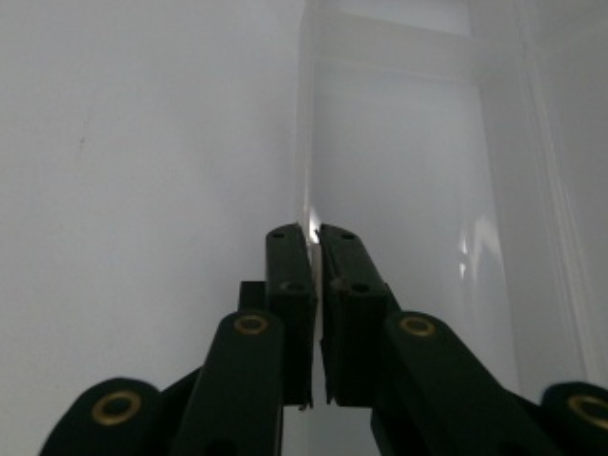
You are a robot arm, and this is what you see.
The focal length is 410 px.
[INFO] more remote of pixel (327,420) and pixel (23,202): pixel (23,202)
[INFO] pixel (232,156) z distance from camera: 13.7 centimetres
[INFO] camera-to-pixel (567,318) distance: 10.7 centimetres
